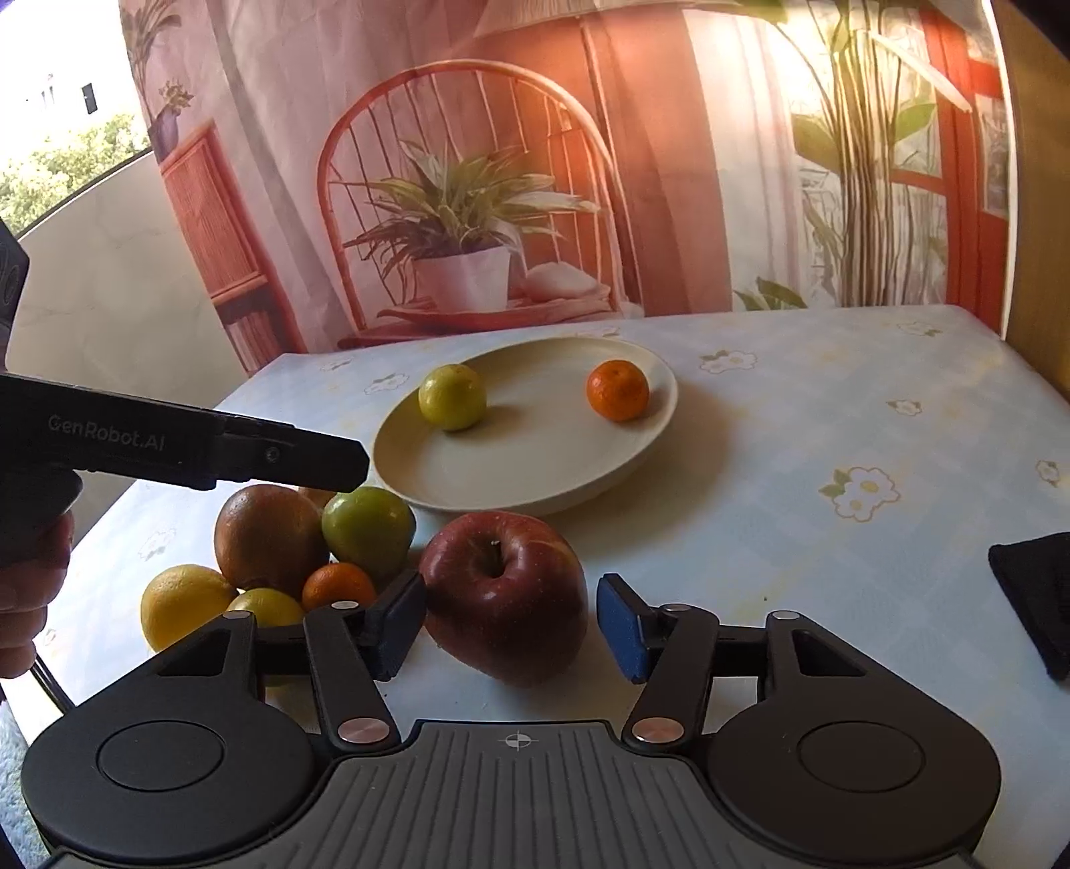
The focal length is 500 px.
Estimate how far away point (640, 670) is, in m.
0.094
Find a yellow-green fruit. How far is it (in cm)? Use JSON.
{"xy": [184, 599], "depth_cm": 20.8}
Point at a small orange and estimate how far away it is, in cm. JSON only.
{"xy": [618, 390], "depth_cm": 29.3}
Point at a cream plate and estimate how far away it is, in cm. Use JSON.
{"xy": [540, 454], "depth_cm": 30.2}
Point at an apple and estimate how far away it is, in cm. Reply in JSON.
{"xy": [507, 589], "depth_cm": 12.4}
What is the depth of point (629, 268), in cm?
53.8
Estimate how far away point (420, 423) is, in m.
0.353
